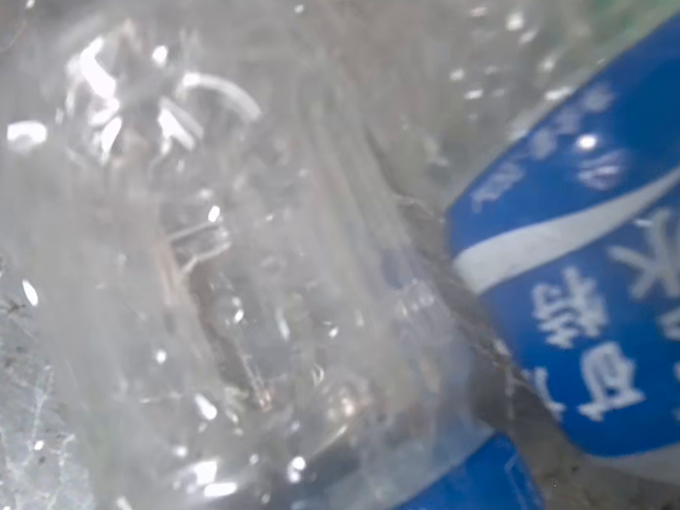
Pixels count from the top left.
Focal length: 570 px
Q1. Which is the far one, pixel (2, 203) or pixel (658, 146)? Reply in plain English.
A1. Pixel (2, 203).

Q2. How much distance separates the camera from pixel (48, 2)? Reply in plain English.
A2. 15.2 centimeters.

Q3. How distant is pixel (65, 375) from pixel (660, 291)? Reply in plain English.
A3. Just about 12.1 centimeters.

